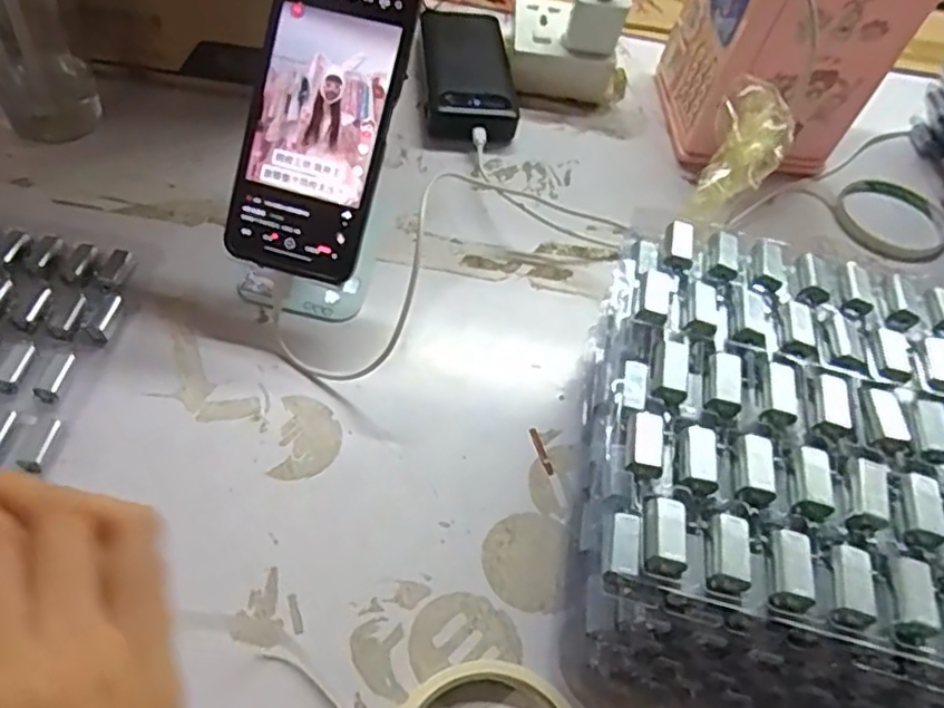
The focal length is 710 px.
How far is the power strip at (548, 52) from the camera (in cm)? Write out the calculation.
Edge pixels: (562, 0), (562, 102)
Actual span ≈ 9.0 cm
Apparent span = 102 - 0 = 102 px
Depth = focal length * actual span / apparent span = 710 * 9.0 / 102 = 62.6 cm
